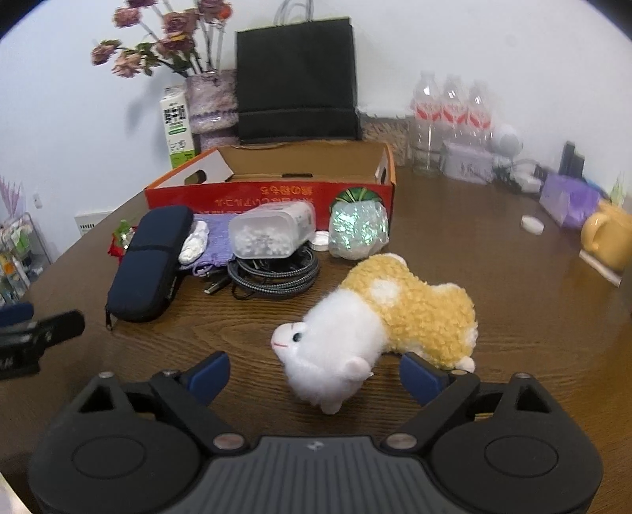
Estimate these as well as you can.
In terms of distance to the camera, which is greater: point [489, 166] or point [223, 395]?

Point [489, 166].

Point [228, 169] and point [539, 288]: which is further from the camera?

Point [228, 169].

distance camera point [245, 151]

20.4 inches.

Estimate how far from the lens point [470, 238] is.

13.6 inches.

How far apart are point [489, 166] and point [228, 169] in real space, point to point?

21.2 inches.

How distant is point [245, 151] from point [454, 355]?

20.2 inches.

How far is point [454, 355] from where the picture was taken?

6.7 inches.

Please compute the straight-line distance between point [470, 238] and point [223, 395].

13.3 inches.

